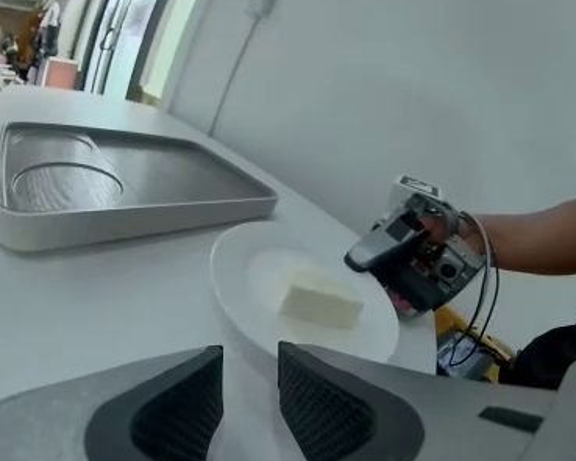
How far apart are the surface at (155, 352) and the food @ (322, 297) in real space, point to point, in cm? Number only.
10.7
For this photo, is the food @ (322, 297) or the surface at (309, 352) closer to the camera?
surface at (309, 352)
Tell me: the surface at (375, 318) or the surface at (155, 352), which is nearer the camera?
surface at (155, 352)
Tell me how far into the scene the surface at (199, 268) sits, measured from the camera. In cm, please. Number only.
17.5
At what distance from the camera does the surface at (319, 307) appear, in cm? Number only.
15.7
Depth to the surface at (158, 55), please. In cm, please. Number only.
131.0
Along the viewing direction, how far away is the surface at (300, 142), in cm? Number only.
68.1
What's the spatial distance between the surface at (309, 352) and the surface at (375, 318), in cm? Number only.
8.7
